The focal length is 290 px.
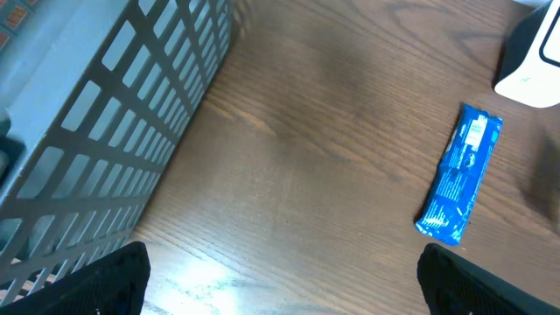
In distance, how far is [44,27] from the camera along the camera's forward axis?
1.144 feet

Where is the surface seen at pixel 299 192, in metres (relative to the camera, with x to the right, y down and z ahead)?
(0.023, 0.046, 0.375)

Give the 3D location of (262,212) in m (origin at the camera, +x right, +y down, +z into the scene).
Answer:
(-0.026, 0.070, 0.367)

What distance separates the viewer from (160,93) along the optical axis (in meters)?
0.215

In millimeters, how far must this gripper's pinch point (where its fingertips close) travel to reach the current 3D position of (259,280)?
286

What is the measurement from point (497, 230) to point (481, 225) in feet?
0.077

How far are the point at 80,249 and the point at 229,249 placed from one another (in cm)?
17.9

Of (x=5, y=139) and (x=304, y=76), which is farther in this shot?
(x=304, y=76)

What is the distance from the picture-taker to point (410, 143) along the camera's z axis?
15.73 inches

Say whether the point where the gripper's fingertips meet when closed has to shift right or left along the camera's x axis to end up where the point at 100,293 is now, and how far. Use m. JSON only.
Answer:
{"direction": "left", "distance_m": 0.047}

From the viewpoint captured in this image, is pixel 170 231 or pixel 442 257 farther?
pixel 170 231

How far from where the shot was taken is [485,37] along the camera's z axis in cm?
43.8

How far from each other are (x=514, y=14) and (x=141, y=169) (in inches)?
23.10

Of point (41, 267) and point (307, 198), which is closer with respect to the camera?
point (41, 267)

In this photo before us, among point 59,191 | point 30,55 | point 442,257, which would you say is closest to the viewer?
point 442,257

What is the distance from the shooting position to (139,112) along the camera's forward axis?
0.643ft

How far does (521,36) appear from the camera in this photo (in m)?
0.401

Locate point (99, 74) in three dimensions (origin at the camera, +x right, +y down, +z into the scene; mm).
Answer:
(-90, -41, 139)

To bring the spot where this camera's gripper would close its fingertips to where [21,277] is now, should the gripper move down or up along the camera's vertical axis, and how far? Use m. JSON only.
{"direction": "down", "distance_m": 0.030}

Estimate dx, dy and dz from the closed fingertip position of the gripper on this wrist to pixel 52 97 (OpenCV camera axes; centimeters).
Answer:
(-8.8, -5.7, 1.4)

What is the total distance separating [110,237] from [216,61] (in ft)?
0.708

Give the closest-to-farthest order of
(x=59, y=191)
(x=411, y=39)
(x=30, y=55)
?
(x=59, y=191) < (x=30, y=55) < (x=411, y=39)

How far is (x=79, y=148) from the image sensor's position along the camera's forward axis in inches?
5.90

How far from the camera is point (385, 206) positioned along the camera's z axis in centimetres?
38.2

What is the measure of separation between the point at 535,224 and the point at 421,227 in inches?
6.99

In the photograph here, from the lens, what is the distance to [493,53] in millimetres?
435

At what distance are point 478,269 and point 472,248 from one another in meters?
0.383
